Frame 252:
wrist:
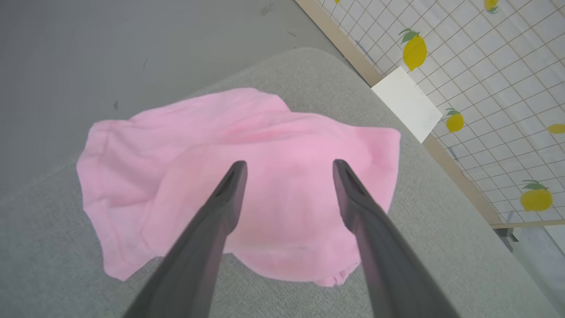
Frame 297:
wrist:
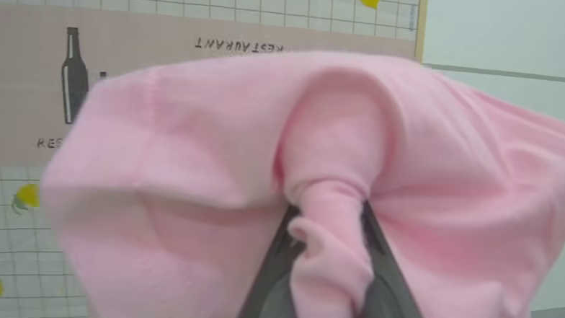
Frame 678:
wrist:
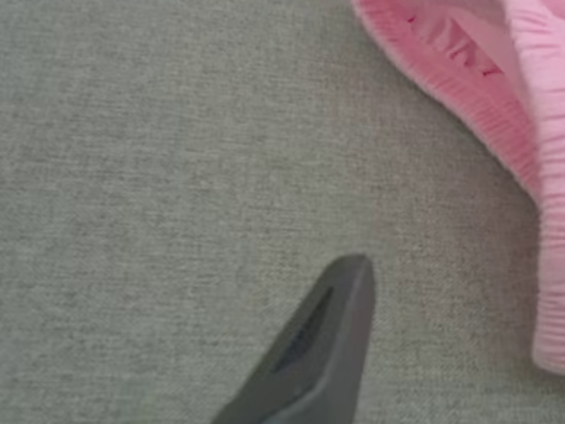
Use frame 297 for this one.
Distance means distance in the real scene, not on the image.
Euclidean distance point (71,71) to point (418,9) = 28.1 in
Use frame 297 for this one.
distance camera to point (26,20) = 26.9 in
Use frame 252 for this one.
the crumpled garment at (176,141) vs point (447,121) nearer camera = The crumpled garment at (176,141)
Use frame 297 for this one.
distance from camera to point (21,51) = 27.1 in
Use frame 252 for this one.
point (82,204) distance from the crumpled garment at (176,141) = 3.4 in
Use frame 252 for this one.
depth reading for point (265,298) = 6.5 in
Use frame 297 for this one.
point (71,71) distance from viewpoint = 27.7 in
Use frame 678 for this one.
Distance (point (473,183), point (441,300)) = 1.6 in
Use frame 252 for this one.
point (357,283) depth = 7.3 in
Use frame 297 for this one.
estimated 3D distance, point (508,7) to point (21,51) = 45.9 in
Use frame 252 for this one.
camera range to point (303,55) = 11.9 in
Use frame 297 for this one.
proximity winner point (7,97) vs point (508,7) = Point (7,97)
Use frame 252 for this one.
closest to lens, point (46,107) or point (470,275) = Point (470,275)
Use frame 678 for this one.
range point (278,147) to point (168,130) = 1.1 in
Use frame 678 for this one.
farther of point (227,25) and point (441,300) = Point (227,25)
